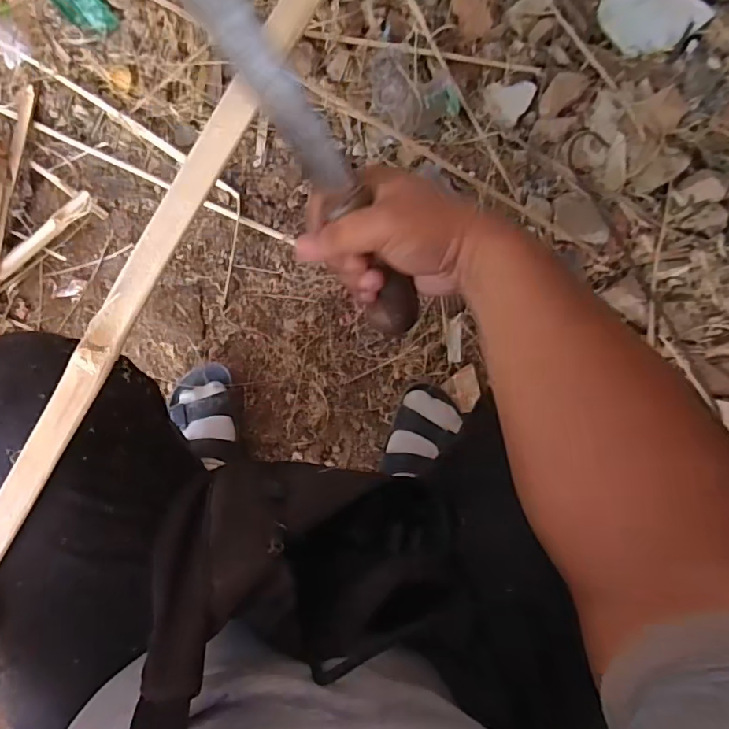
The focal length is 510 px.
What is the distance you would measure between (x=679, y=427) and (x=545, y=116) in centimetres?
72.2

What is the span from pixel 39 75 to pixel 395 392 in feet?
2.512

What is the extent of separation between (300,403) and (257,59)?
0.534 metres

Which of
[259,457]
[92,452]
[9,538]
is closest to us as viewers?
[9,538]

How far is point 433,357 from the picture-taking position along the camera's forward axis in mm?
797

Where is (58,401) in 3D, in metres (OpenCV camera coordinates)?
(-0.203, 0.025, 0.303)

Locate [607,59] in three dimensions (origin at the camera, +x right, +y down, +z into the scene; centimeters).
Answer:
(36.4, -47.5, 93.3)

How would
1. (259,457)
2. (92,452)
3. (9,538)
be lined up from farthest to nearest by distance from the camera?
(259,457), (92,452), (9,538)

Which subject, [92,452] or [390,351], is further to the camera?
[390,351]

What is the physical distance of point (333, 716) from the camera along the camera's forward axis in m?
0.264

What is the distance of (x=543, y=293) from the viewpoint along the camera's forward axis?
32.0 cm

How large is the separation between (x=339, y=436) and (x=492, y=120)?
1.770 feet

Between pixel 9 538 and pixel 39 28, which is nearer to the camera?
pixel 9 538

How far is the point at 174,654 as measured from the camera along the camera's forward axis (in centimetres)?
22.5

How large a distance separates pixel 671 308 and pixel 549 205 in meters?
0.228

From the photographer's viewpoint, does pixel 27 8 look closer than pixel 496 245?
No

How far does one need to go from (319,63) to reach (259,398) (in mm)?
544

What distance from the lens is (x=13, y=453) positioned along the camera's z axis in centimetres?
30.4

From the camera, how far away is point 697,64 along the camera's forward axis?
3.056 feet

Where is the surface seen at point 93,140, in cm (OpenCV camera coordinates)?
(-45.7, -36.9, 80.7)

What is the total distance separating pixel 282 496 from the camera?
1.130 feet

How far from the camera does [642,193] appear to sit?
2.834 feet

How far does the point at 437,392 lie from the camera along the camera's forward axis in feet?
2.601
